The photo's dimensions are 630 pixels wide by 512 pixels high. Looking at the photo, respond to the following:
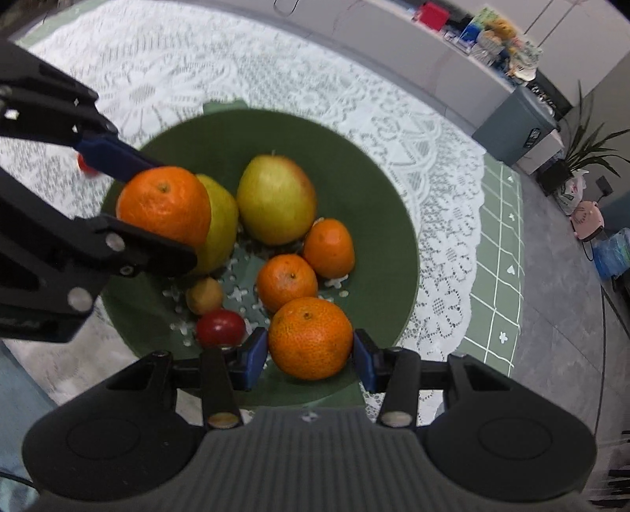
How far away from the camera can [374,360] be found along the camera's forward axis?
0.331ft

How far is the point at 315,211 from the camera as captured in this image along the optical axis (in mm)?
221

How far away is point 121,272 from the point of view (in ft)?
0.29

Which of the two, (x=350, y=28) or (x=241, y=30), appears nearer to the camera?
(x=241, y=30)

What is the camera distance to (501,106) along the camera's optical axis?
1.00 metres

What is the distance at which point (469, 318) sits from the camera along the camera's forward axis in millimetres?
280

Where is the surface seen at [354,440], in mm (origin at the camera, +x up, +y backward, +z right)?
(-32, -47, 8)

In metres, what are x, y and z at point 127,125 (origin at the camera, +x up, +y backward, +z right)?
(0.152, -0.251, -0.199)

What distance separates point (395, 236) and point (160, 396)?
6.97 inches

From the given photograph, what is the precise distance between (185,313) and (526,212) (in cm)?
152.6

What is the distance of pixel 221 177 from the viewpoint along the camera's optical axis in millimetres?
228

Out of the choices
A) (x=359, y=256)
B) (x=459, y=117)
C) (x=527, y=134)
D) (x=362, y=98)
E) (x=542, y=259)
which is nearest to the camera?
(x=359, y=256)

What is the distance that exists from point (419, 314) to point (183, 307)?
0.21 meters

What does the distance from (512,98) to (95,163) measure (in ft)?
4.79

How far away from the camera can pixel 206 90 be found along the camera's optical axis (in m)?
0.30

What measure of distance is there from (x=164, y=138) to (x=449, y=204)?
0.32 metres

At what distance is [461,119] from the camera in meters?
1.25

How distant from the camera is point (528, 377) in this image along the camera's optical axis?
800 millimetres

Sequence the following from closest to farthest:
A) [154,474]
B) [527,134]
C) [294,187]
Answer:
[154,474] < [294,187] < [527,134]

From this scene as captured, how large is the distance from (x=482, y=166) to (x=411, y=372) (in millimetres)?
444

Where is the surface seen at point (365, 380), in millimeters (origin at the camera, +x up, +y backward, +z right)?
(-43, -103, 21)

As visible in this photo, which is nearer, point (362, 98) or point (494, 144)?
point (362, 98)
